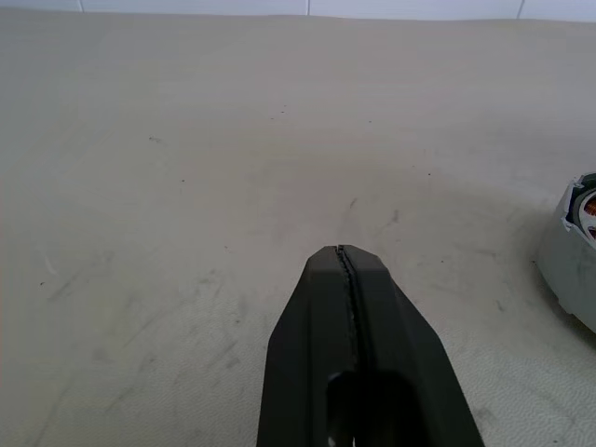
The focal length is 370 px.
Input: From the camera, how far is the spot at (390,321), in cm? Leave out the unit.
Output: 6.5
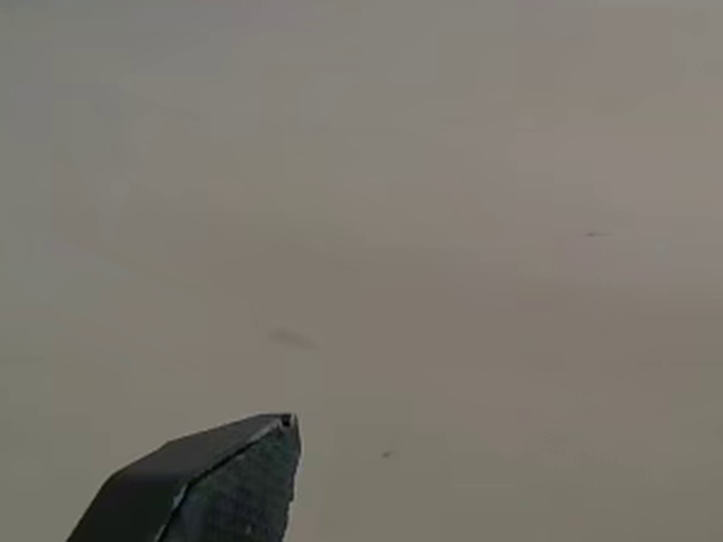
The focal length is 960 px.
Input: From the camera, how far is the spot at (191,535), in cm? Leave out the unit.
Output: 7.5
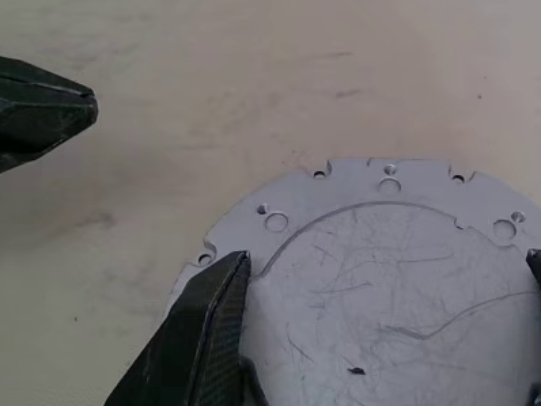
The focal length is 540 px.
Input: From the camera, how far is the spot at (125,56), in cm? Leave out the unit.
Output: 21.6
